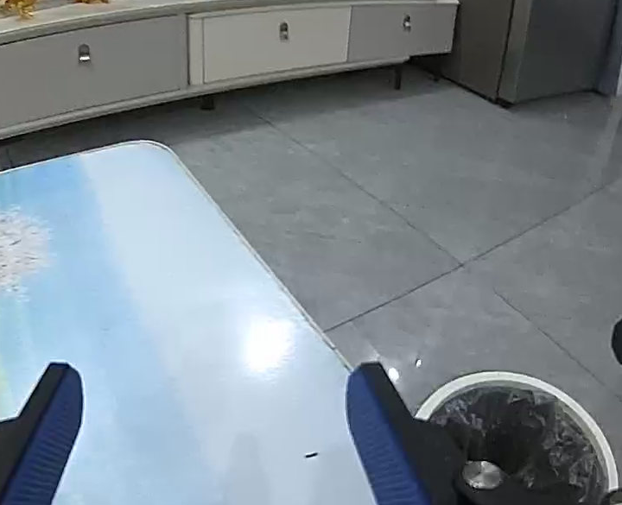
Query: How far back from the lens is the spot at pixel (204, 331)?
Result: 314 millimetres, roughly.
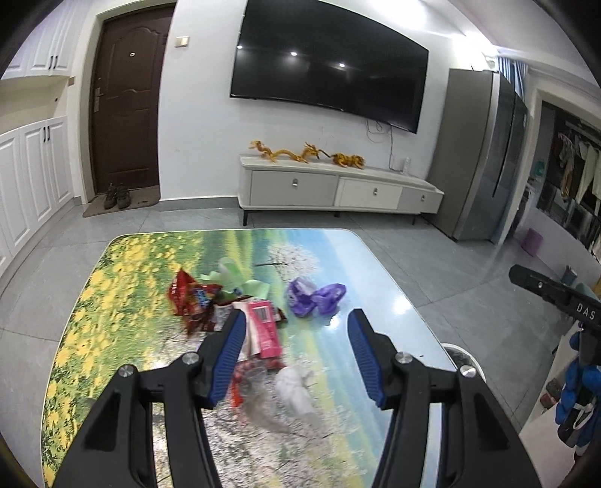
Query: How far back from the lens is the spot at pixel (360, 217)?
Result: 1828 millimetres, roughly.
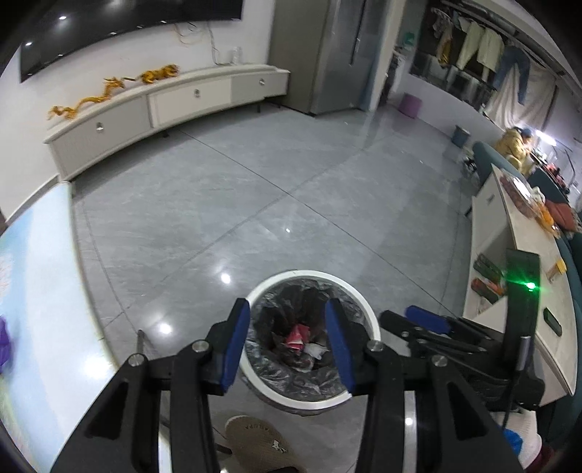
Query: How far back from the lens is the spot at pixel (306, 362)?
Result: 425 millimetres, roughly.
